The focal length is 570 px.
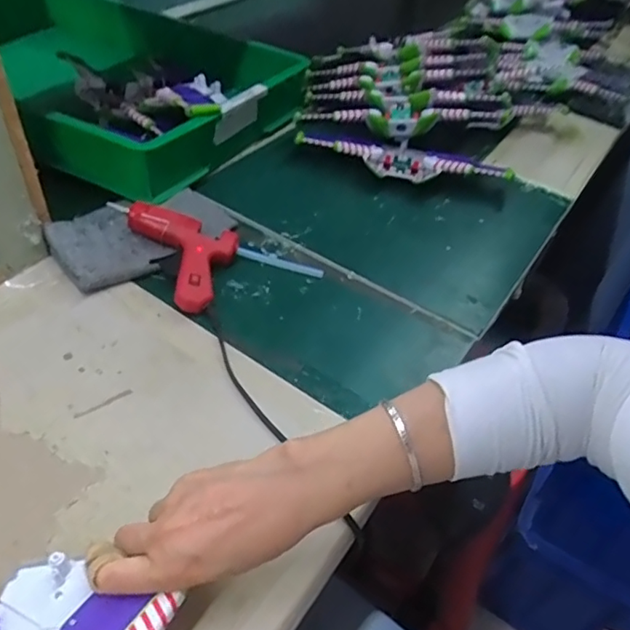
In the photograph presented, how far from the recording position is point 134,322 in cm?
54.7

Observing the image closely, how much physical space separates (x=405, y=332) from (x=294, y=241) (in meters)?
0.177

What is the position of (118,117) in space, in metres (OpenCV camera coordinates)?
(-0.263, -0.264, 0.758)

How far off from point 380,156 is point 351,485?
0.523m

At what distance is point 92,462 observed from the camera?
436 mm

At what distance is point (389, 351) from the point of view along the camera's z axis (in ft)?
1.799

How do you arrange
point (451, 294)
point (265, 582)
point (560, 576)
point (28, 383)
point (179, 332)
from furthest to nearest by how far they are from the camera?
point (560, 576) → point (451, 294) → point (179, 332) → point (28, 383) → point (265, 582)

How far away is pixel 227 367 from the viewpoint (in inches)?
20.28

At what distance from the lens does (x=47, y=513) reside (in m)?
0.405

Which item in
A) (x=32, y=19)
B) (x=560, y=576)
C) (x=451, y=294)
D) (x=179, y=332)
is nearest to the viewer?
(x=179, y=332)

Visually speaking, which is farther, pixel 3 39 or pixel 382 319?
pixel 3 39

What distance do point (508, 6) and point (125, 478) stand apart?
3.805 ft

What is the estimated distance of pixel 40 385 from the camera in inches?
18.95

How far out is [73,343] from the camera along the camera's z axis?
1.698 feet

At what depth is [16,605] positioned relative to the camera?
348mm

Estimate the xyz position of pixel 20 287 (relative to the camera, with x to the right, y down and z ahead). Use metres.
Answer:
(-0.294, -0.027, 0.567)

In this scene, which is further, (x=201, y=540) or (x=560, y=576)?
(x=560, y=576)

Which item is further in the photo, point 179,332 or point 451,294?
point 451,294

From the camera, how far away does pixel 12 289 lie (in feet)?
1.821

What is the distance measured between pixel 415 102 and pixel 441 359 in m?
0.408

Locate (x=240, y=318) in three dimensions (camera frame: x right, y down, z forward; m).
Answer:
(-0.074, 0.003, 0.560)

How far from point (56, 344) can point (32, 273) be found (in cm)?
10.9

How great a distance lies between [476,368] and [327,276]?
0.278m
